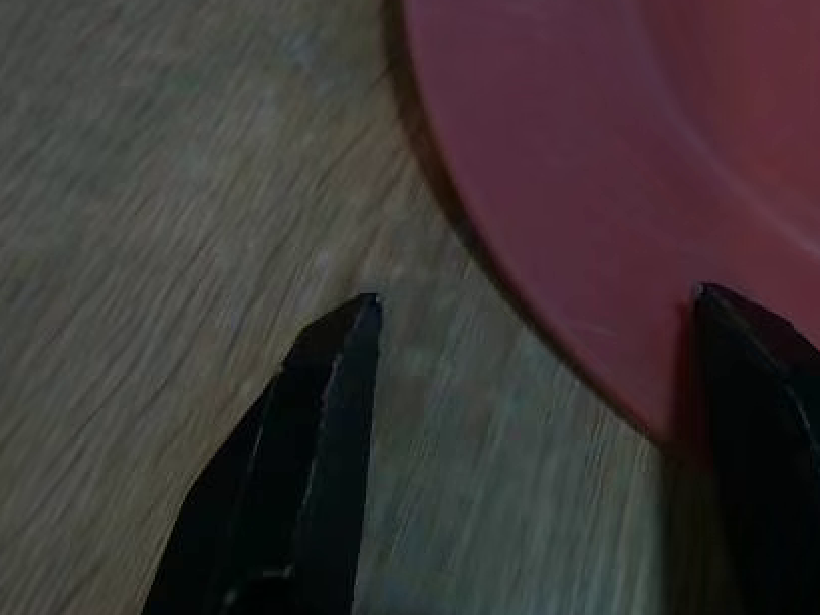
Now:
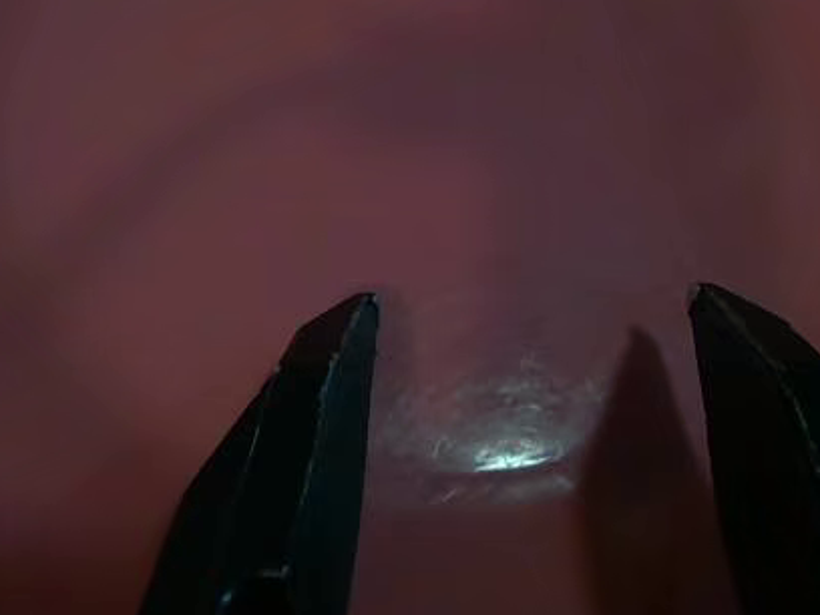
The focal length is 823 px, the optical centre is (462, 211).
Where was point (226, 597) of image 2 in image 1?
on the gripper
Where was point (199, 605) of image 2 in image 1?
on the gripper
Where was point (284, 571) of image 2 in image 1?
on the gripper
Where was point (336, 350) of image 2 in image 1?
on the gripper
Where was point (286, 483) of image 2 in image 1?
on the gripper
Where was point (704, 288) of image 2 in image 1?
on the gripper
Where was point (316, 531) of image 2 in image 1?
on the gripper
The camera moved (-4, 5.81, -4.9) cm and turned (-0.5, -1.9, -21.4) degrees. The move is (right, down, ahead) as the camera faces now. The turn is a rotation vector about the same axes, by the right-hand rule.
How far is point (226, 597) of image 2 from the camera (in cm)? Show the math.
Same point in image 1: it moves with the camera, so can't triangulate
Estimated depth ≈ 6.3 cm
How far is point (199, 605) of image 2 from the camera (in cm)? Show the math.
Same point in image 1: it moves with the camera, so can't triangulate
Estimated depth ≈ 6.3 cm
